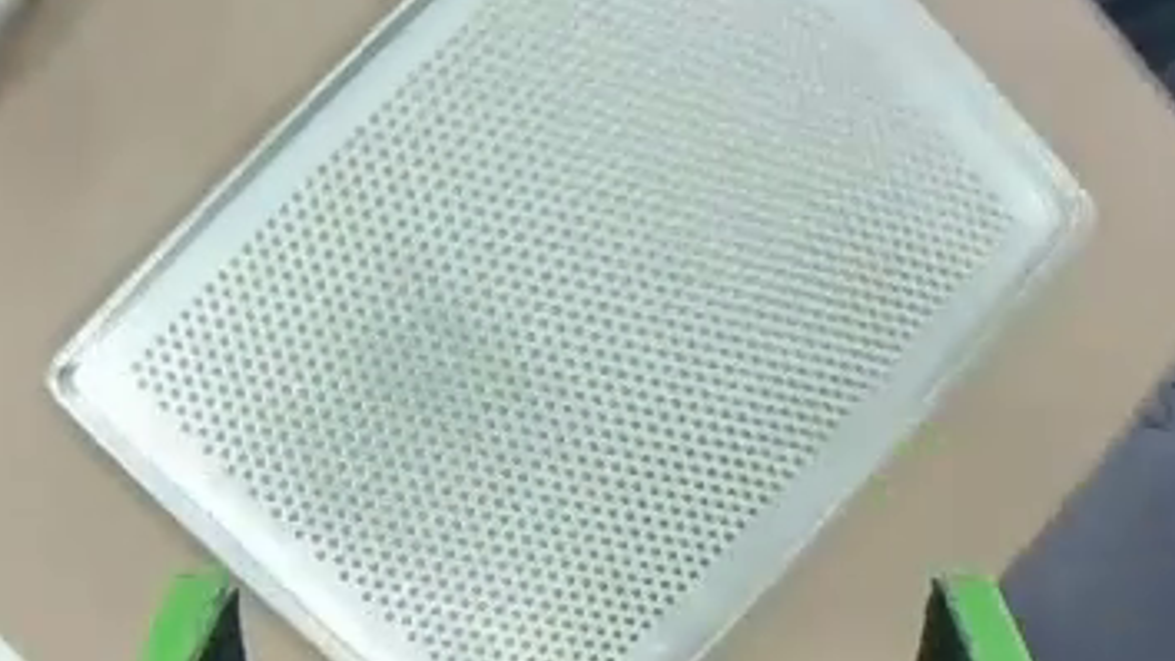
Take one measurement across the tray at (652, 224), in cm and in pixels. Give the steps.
Actual span ≈ 30.6 cm
Opposite edges: (352, 61), (819, 529)
Span in the image = √((819 − 352)² + (529 − 61)²) = 661 px
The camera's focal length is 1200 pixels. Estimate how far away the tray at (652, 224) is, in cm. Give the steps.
Distance = focal length × actual span / span in the image = 1200 × 30.6 / 661 = 55.6 cm
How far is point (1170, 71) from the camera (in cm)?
150.2
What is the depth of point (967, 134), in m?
0.565
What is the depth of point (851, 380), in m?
0.557
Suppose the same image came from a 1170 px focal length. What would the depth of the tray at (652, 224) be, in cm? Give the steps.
Distance = focal length × actual span / span in the image = 1170 × 30.6 / 661 = 54.2 cm
